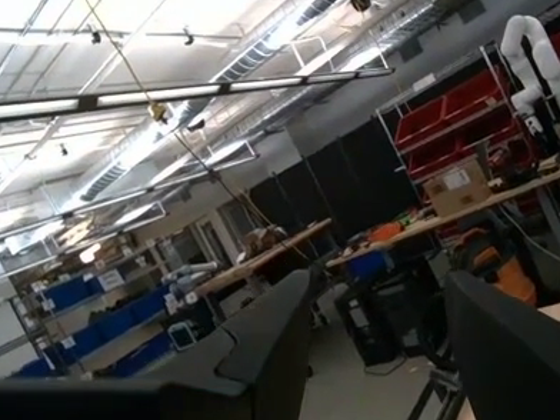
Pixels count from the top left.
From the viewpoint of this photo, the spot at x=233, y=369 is 0.06 meters away.
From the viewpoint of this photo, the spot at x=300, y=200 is 5.08 meters away.
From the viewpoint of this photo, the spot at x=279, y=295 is 0.09 meters away.
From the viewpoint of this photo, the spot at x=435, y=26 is 4.93 meters away.
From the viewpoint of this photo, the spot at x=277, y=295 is 0.09 meters away.
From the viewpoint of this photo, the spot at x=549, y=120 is 2.51 meters away.
